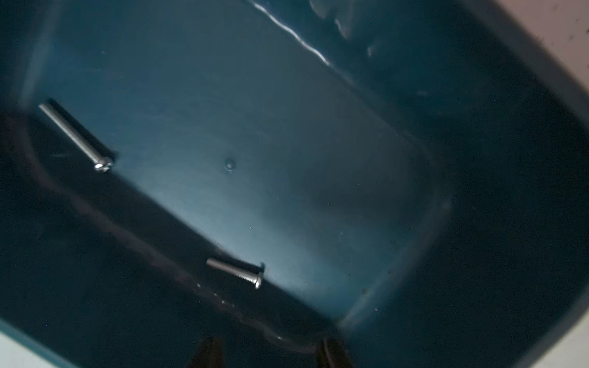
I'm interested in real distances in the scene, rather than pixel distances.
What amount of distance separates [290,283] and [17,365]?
0.205 meters

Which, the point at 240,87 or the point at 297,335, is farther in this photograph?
the point at 297,335

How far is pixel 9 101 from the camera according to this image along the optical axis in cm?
13.2

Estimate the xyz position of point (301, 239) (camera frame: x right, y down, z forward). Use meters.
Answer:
(0.003, 0.030, 0.150)

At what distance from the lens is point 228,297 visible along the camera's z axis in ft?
0.511

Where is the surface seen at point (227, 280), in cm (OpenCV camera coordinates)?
(-4.1, 5.5, 15.4)

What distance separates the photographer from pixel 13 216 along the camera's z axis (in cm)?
12.5

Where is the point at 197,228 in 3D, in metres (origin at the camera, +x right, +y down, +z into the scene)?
(-0.057, 0.025, 0.148)

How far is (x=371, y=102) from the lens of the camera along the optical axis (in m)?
0.137

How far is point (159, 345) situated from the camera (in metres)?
0.126

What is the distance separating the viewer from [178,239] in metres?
0.149

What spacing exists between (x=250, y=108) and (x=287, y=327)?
0.123m

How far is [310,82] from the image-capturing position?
135mm

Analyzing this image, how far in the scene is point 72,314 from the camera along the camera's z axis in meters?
0.114

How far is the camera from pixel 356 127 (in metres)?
0.139

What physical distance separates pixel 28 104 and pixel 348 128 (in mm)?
170

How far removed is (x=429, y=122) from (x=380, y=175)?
1.25 inches

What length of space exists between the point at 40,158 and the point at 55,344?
0.095 meters

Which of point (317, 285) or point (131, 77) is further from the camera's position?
point (317, 285)

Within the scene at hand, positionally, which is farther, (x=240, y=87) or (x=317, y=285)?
(x=317, y=285)
